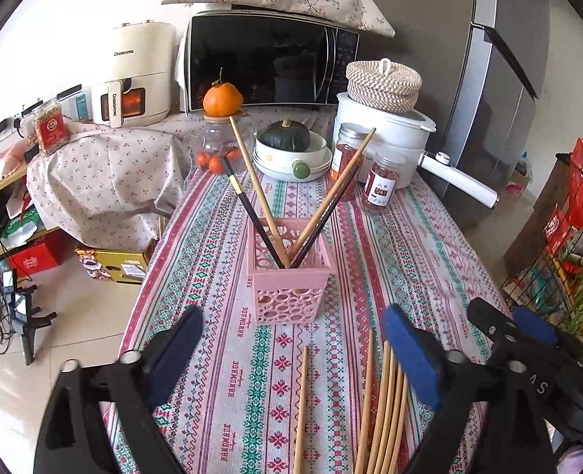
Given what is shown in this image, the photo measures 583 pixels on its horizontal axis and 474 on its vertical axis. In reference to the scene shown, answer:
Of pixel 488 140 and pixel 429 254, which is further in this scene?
pixel 488 140

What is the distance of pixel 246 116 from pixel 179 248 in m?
0.35

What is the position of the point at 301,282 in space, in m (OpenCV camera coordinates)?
(0.009, 0.042, 0.221)

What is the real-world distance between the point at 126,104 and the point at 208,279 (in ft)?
1.69

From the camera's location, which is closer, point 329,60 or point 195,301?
point 195,301

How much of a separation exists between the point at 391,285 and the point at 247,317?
0.686 feet

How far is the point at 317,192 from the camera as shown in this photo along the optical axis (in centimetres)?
49.1

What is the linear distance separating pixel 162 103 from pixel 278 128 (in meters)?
0.35

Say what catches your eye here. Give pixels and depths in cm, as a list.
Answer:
- table [433,237]: 42.2 cm
- pink holder [289,276]: 21.3 cm

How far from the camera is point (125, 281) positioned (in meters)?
0.61

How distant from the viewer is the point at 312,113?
653 millimetres

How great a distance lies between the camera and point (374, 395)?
210 mm

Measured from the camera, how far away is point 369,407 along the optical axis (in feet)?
0.65

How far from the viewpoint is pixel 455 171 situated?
0.44m

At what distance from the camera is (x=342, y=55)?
20.74 inches

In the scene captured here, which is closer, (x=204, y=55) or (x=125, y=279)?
(x=204, y=55)

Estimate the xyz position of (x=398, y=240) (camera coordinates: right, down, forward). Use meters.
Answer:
(0.191, 0.006, 0.404)

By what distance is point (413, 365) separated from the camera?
0.08 meters
